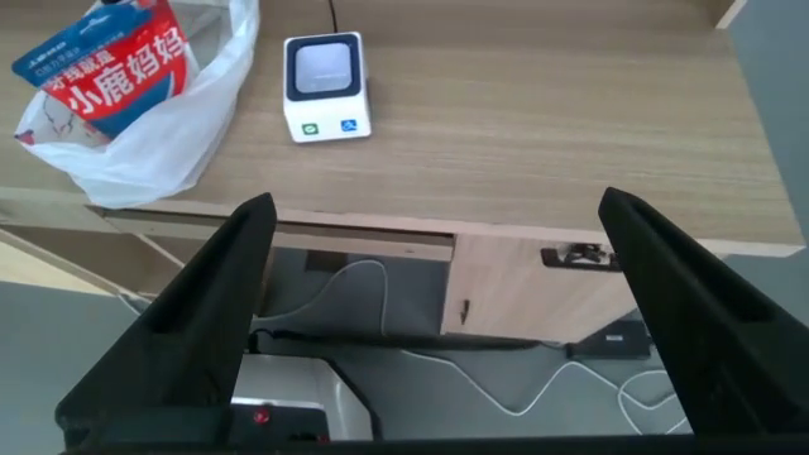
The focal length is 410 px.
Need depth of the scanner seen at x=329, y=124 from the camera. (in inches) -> ~18.1 inches
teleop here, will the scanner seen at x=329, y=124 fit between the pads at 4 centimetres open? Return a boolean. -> False
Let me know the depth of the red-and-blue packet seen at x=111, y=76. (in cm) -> ~40.1 centimetres
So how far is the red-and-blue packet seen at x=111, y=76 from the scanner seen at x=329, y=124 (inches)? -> ~8.5 inches
